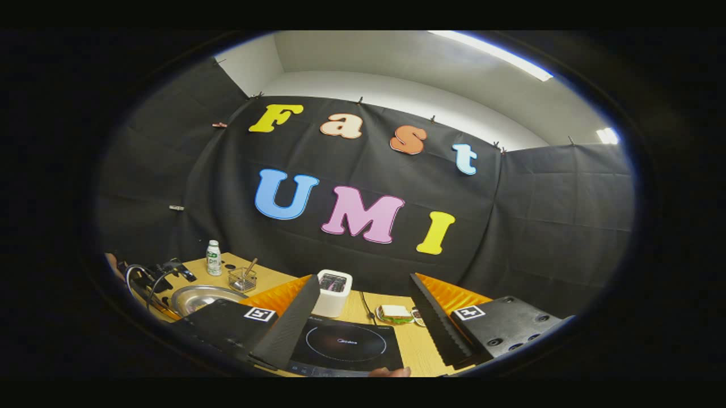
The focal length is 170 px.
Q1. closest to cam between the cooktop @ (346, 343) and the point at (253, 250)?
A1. The cooktop @ (346, 343)

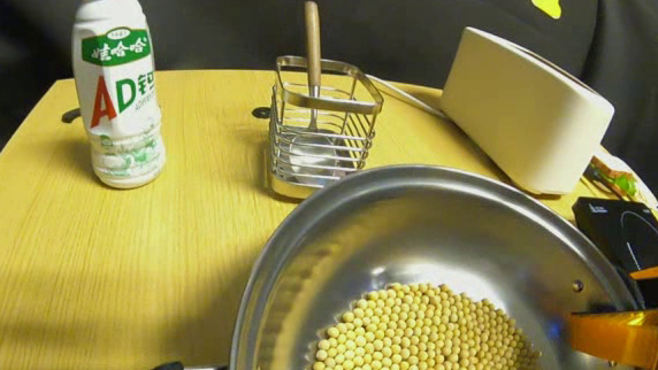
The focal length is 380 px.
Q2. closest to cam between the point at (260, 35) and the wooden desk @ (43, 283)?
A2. The wooden desk @ (43, 283)

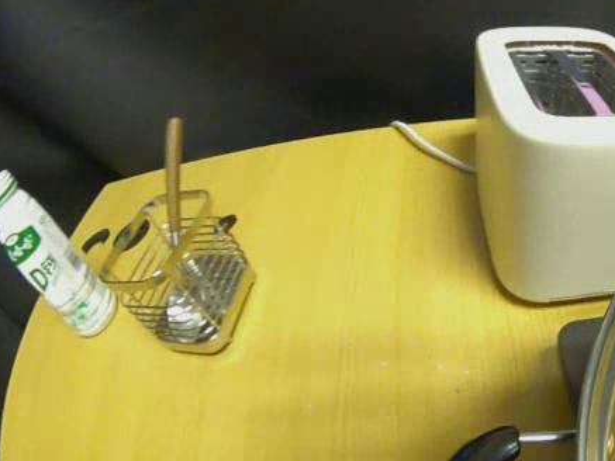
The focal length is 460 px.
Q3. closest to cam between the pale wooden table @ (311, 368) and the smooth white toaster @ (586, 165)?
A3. The smooth white toaster

